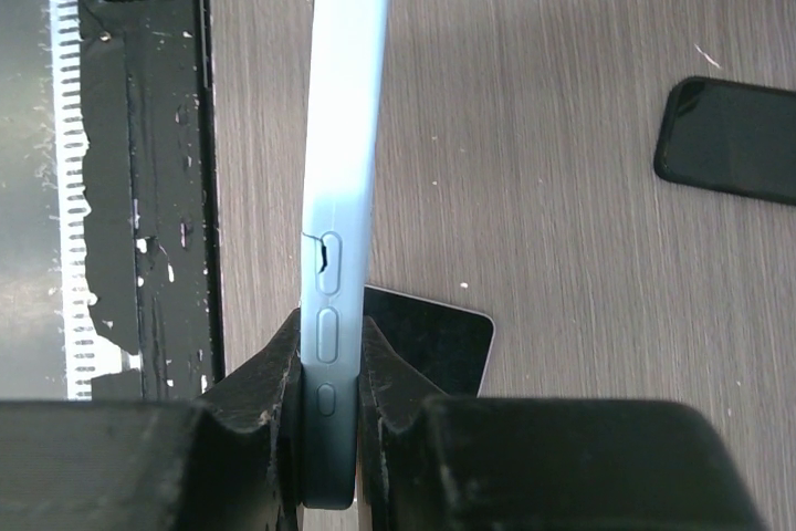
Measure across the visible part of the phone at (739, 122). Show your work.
Real size ≈ 7.6 cm
Endpoints: (729, 191), (746, 85)
Size in the image = sqrt((746 - 729)^2 + (191 - 85)^2) = 107 px
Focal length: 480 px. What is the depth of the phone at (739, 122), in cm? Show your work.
Depth = focal length * real size / size in the image = 480 * 7.6 / 107 = 34.1 cm
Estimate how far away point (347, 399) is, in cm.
9.5
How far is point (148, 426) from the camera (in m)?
0.034
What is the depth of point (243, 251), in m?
0.383
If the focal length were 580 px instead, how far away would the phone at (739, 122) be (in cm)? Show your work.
Depth = focal length * real size / size in the image = 580 * 7.6 / 107 = 41.2 cm
